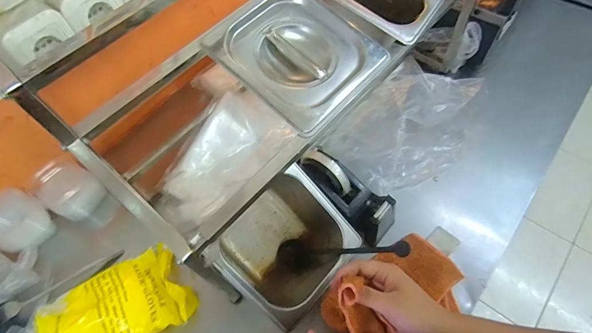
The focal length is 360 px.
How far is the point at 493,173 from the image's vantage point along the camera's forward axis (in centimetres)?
62.2

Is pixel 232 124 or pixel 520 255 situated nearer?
pixel 232 124

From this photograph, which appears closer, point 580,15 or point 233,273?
point 233,273

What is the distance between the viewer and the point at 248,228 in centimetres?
54.2

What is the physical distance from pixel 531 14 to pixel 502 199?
477 mm

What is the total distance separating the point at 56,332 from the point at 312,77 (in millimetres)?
462

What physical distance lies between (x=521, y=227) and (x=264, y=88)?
1393 millimetres

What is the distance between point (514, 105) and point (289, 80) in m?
0.500

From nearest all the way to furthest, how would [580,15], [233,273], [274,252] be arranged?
[233,273] → [274,252] → [580,15]

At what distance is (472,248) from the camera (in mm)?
555

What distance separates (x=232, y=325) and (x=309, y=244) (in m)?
0.161

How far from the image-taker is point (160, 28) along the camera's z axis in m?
0.656

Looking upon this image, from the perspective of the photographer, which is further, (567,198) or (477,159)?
(567,198)

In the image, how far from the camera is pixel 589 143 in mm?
1543

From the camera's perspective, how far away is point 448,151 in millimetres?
631

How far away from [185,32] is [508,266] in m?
1.420

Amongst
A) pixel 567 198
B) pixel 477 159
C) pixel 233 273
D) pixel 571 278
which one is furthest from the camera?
pixel 567 198

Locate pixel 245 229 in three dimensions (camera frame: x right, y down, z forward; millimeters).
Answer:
(-75, 95, 539)

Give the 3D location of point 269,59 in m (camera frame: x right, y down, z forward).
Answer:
(-0.033, -0.132, 0.442)

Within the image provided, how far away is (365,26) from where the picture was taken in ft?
1.515

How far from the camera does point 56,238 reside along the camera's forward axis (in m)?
0.636

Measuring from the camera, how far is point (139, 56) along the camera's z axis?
64.9 centimetres

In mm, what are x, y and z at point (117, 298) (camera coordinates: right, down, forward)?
(-250, 184, 500)
